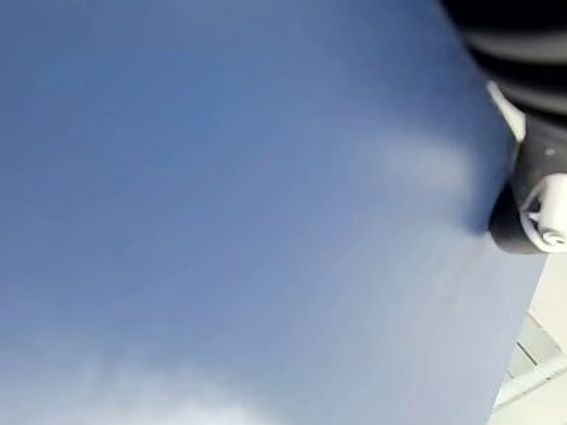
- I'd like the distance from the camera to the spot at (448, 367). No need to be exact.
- 0.17 m
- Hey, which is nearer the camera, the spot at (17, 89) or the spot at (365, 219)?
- the spot at (17, 89)
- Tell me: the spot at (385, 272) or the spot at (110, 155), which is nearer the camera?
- the spot at (110, 155)
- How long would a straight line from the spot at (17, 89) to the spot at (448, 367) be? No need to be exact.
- 0.18 m
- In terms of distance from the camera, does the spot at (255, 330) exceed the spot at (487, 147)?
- no
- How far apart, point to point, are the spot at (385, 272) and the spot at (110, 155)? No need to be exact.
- 0.07 m
